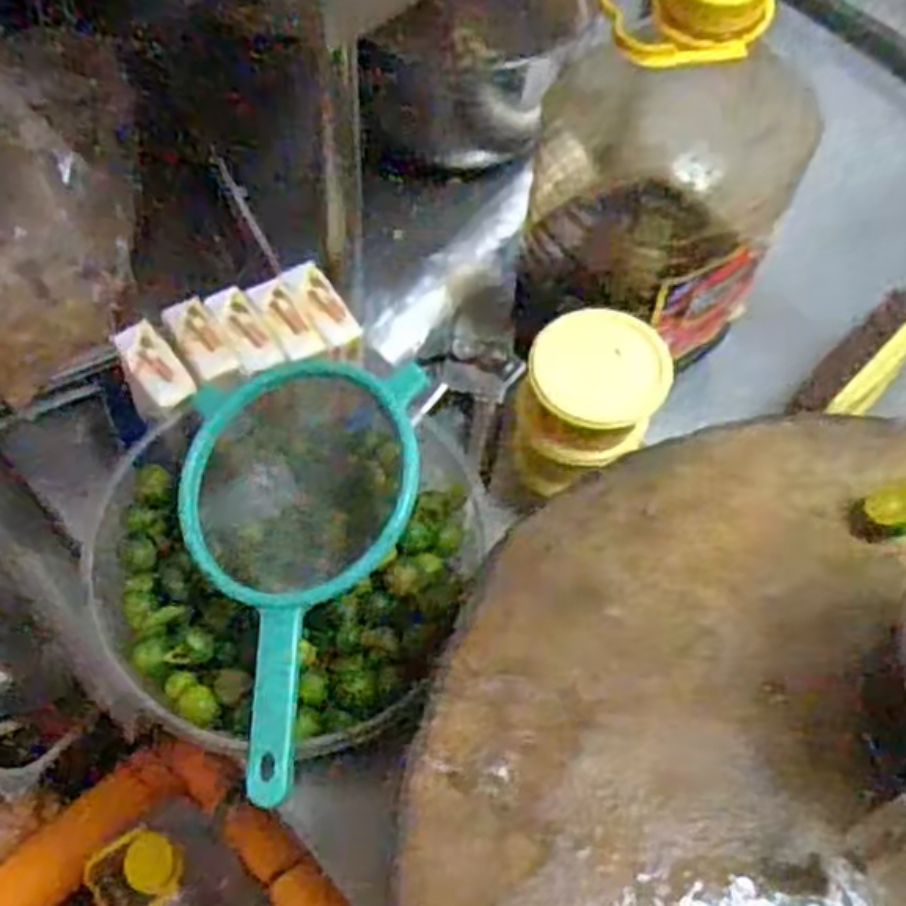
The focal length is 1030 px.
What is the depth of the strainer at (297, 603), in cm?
59.6
